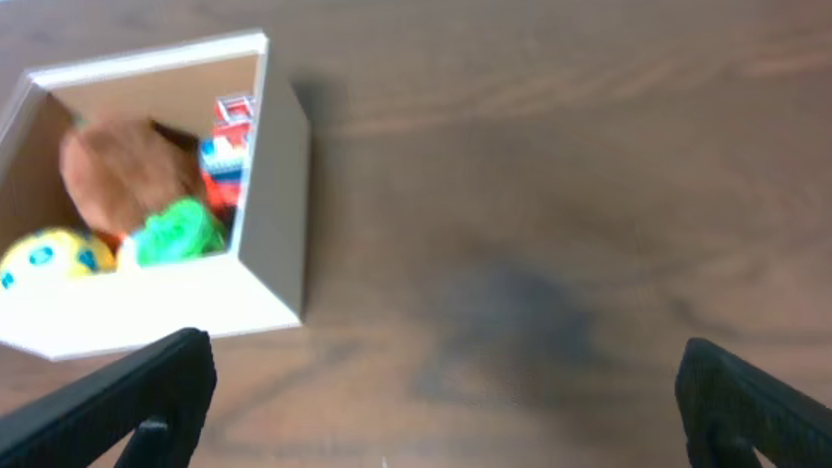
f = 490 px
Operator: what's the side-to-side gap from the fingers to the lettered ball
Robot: left: 0.231 m
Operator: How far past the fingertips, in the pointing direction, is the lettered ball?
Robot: approximately 0.176 m
